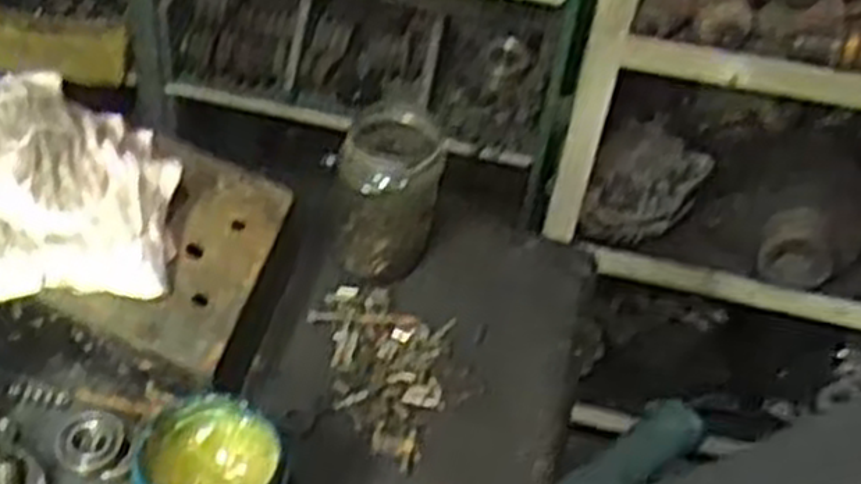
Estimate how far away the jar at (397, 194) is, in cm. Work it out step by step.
Opposite edges: (402, 102), (366, 284)
Physical span ≈ 14.2 cm
Span in pixels = sqrt((402 - 366)^2 + (284 - 102)^2) = 186 px
Focal length ≈ 1100 px
Depth = focal length * physical span / span in pixels = 1100 * 14.2 / 186 = 84.0 cm
